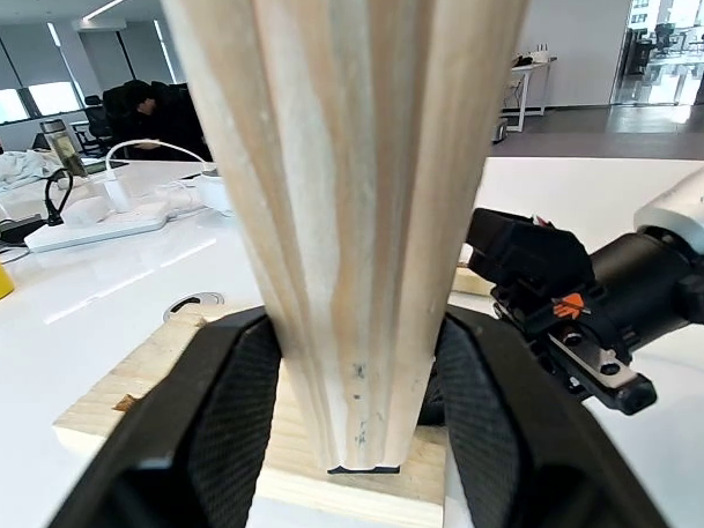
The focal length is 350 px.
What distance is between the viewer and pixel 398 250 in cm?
6.6

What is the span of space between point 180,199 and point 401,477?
72.6 centimetres

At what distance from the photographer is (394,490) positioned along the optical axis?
0.151 metres

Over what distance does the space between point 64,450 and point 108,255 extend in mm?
386

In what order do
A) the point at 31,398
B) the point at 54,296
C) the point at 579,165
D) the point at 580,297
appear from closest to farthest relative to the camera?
the point at 580,297
the point at 31,398
the point at 54,296
the point at 579,165

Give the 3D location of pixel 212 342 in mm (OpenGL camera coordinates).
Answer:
(-29, -16, -72)

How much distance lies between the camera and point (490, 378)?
60 mm

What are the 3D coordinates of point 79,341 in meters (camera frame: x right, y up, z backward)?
(-0.264, -0.075, -0.335)

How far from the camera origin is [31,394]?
0.276 metres

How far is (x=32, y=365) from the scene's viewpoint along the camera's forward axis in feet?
1.019

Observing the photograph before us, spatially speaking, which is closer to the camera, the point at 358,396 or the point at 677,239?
the point at 358,396

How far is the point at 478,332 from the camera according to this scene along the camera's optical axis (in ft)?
0.237

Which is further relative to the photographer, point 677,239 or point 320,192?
point 677,239

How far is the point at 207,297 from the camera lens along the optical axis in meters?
0.373

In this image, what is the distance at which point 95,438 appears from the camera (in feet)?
0.670

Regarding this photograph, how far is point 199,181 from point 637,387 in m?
0.626

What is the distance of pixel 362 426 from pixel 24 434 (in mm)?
278

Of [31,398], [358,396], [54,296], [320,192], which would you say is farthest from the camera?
[54,296]

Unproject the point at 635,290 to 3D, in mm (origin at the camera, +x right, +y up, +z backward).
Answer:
(122, -12, -151)

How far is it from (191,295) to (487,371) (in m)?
0.382

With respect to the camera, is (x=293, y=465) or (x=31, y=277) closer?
(x=293, y=465)

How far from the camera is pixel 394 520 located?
15.8 cm

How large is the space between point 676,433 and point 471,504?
19.7 centimetres
